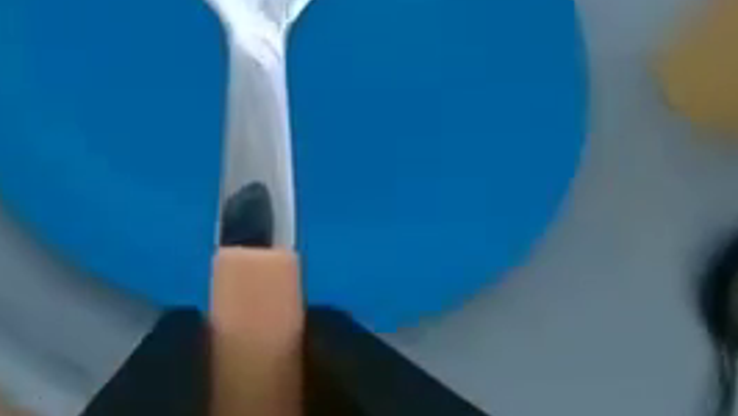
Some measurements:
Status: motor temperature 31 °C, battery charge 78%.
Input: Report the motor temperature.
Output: The motor temperature is 31 °C.
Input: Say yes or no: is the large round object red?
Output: No, the large round object is blue.
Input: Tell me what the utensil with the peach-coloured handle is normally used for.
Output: It is normally used for eating or serving food.
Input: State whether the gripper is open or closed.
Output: The gripper is closed around a handle.
Input: I'm wondering how far the spot at (603, 356) is from the spot at (253, 20).
Output: around 0.274 m
